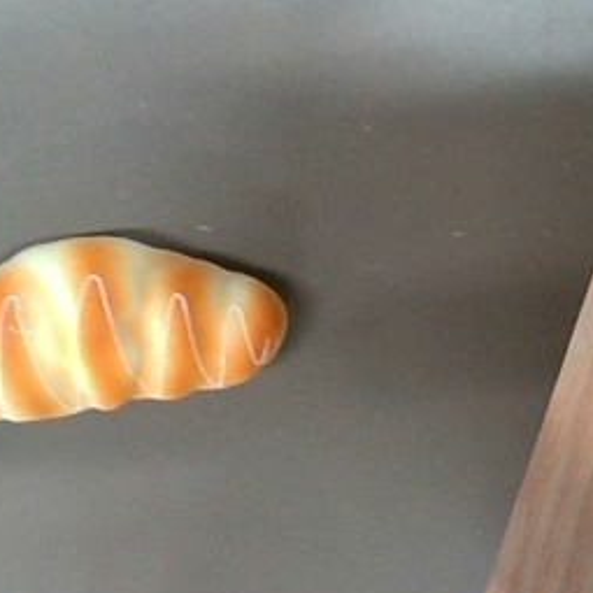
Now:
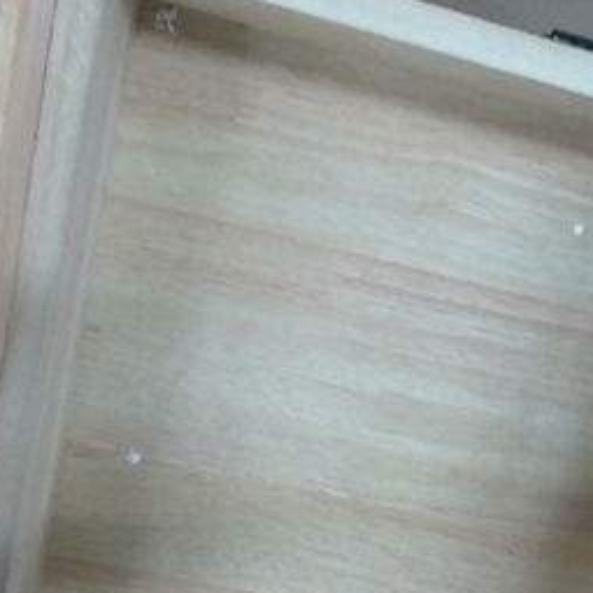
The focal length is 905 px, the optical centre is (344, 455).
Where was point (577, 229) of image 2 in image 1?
out of view
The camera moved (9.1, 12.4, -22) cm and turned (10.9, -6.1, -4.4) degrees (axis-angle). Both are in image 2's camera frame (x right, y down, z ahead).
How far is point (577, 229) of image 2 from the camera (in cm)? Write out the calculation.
Same point in image 1: out of view, so can't triangulate
Depth ≈ 37.2 cm
